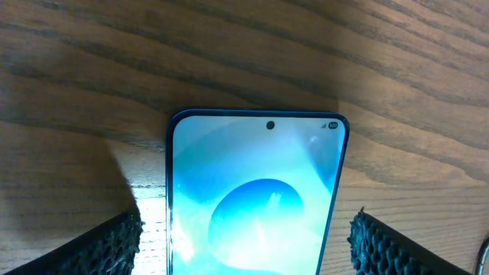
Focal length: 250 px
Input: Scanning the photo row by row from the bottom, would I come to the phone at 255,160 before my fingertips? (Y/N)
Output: N
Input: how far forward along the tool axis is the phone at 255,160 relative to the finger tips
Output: approx. 0.5 in
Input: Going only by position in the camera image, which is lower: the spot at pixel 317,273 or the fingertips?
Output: the spot at pixel 317,273
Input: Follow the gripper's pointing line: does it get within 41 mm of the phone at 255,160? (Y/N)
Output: Y
